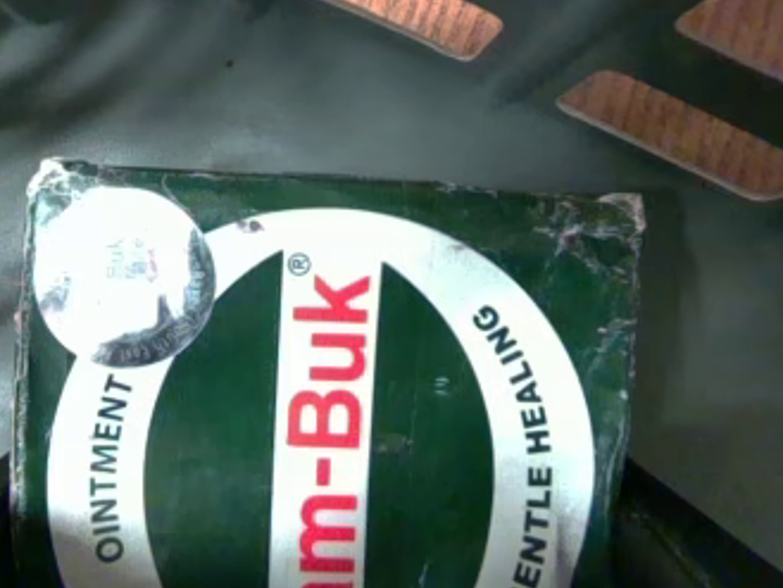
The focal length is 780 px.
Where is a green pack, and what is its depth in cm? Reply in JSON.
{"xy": [327, 348], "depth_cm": 6.8}
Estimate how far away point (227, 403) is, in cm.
6.9
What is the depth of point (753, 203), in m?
0.098
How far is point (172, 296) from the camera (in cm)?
7.0
